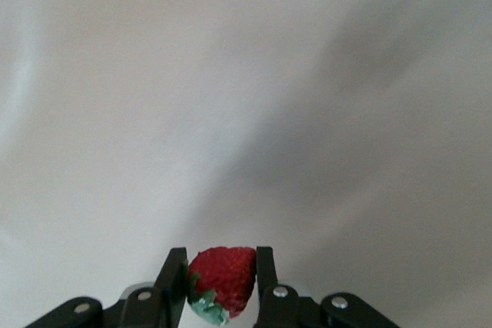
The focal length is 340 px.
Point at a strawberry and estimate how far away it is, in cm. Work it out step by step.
Pixel: (222, 280)
Opposite edges: (221, 247), (221, 324)
Apparent size = 324 - 247 = 77 px
Real size ~ 3.0 cm
Distance from the camera = focal length * real size / apparent size = 340 * 3.0 / 77 = 13.2 cm
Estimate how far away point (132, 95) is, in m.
0.288
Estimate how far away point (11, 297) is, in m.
0.481
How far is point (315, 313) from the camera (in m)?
0.111
